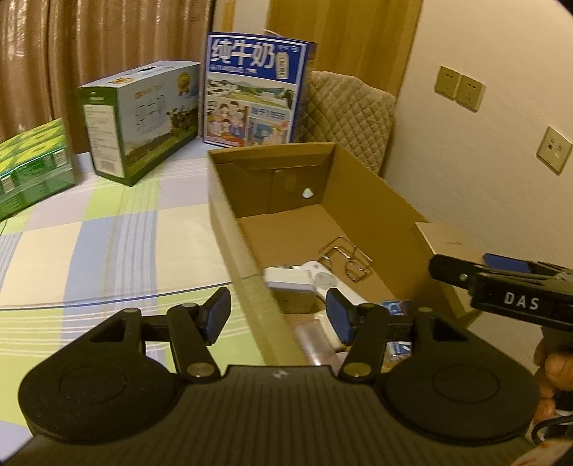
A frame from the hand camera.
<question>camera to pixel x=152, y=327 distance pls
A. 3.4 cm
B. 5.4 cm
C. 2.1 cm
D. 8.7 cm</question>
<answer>D</answer>
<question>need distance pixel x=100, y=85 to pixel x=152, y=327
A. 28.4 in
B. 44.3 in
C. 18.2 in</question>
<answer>C</answer>
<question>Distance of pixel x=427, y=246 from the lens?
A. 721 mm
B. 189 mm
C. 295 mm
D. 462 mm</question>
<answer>B</answer>
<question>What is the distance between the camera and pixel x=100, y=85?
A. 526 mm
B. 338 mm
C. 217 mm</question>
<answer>B</answer>
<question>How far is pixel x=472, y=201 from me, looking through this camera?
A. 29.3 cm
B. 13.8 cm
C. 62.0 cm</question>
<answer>C</answer>
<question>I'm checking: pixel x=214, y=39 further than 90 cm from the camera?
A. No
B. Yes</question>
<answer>A</answer>
